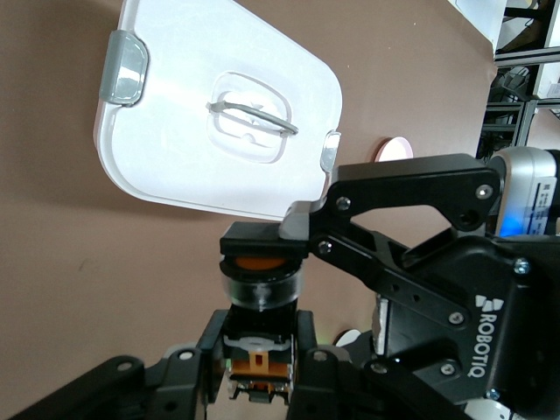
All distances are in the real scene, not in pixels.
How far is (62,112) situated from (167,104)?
0.168m

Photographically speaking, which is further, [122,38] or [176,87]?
[176,87]

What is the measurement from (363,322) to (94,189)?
0.819 metres

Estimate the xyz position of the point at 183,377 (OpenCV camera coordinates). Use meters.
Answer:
(-0.030, 0.050, 0.102)

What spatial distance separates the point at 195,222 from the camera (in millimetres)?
566

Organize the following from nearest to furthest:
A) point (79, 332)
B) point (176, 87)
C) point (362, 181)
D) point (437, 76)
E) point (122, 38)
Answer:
point (362, 181), point (122, 38), point (176, 87), point (79, 332), point (437, 76)

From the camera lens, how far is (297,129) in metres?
0.439

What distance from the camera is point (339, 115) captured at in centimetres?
51.8

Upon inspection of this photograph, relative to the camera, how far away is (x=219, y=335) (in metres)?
0.138

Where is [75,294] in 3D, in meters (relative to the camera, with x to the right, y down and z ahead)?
(-0.288, 0.112, 0.467)

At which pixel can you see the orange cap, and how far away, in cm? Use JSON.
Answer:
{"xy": [260, 261], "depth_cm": 13.6}

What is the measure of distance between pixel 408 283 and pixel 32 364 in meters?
0.524

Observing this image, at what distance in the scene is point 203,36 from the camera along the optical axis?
357 mm

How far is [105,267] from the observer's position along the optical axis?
48.6 centimetres

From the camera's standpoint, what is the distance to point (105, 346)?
0.510 m

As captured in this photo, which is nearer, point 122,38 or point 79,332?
point 122,38

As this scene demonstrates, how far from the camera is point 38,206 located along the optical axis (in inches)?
16.44

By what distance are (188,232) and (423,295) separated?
472 millimetres
